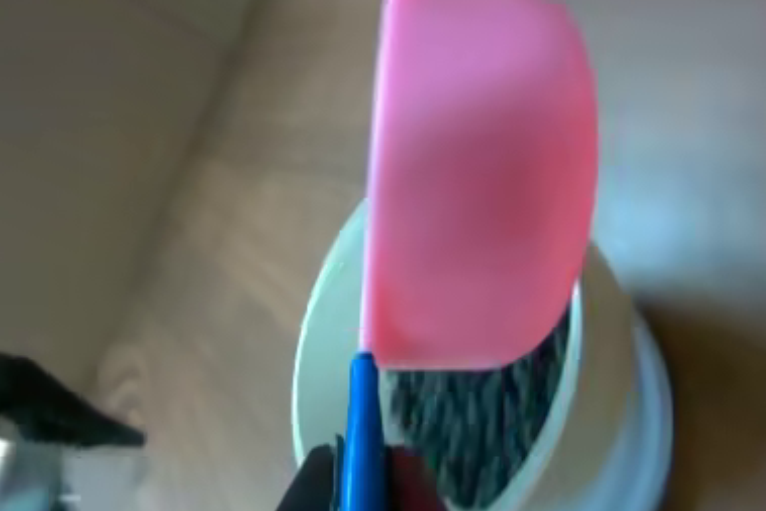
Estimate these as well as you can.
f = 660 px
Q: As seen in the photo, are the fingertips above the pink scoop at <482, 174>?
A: No.
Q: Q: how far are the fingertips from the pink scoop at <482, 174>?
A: It's 48mm.
